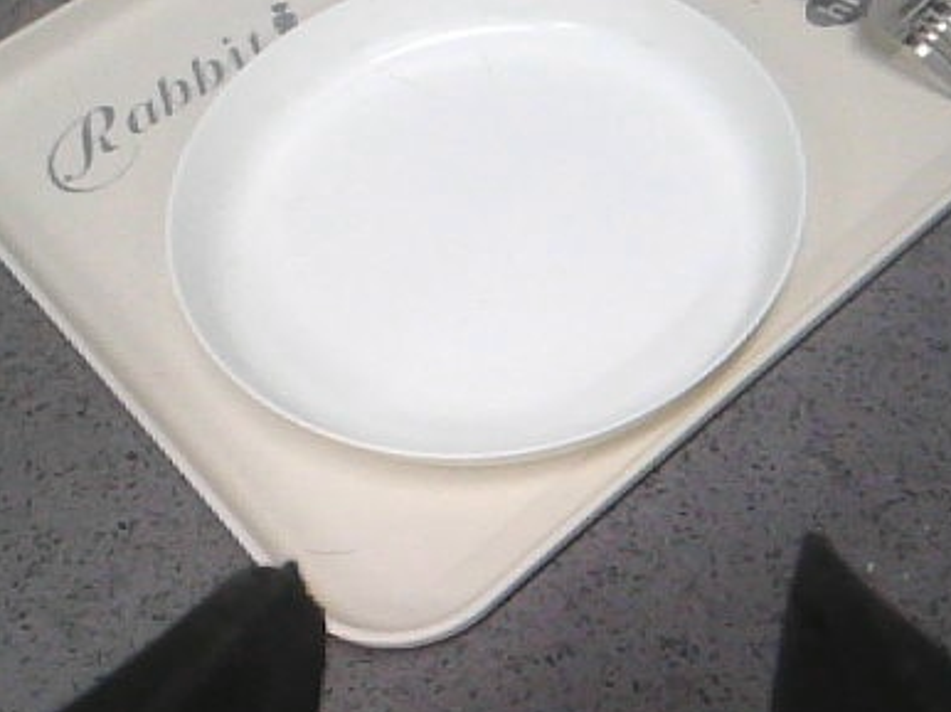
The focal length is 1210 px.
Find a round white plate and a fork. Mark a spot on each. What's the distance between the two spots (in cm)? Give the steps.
Round white plate: pixel (489, 208), depth ≈ 36.5 cm
Fork: pixel (910, 18), depth ≈ 38.0 cm
Gap across the image ≈ 14.5 cm
Depth gap = 38.0 - 36.5 = 1.5 cm
Total distance = √(gap across the image² + depth gap²) = √(14.5² + 1.5²) = 14.6 cm
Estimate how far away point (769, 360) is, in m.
0.33
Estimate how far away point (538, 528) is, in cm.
30.8
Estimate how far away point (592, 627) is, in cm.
29.6
